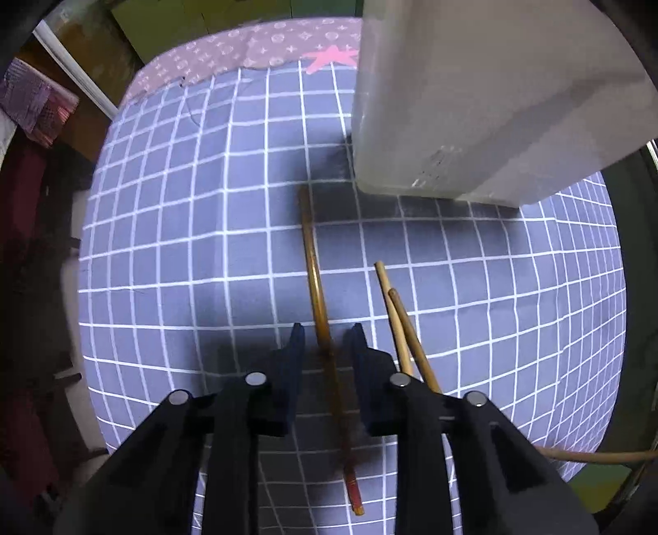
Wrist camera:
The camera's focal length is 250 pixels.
**Question:** please estimate depth for the point at <276, 356>
(A) 97 mm
(B) 65 mm
**Answer:** A

**Question:** Estimate the distance between the camera and the dark brown chopstick at <318, 296>.
(A) 72 mm
(B) 138 mm
**Answer:** B

**Question:** Report the depth value at the point at <329, 194>.
(A) 53 mm
(B) 146 mm
(C) 88 mm
**Answer:** B

